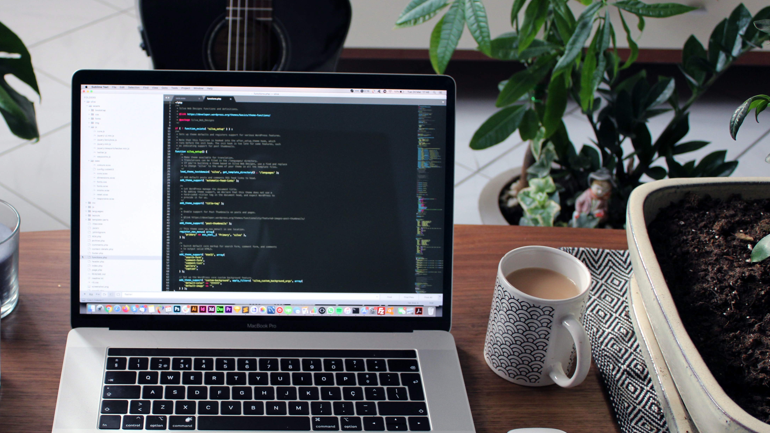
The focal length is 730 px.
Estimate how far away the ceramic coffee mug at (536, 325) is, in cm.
73.8
